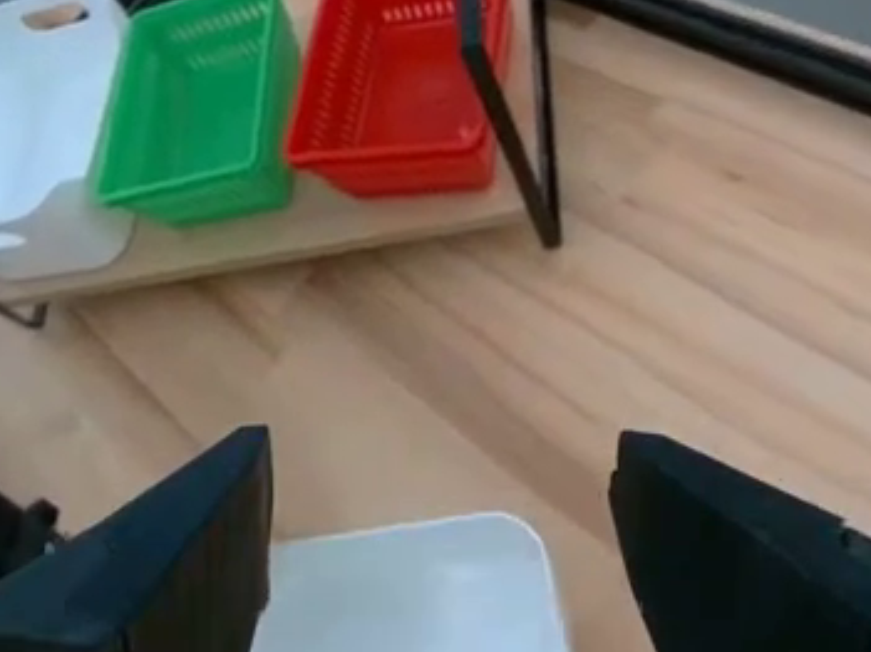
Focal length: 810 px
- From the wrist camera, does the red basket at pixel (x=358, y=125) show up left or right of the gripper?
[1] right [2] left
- [2]
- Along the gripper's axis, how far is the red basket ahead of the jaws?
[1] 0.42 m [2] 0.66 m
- [1]
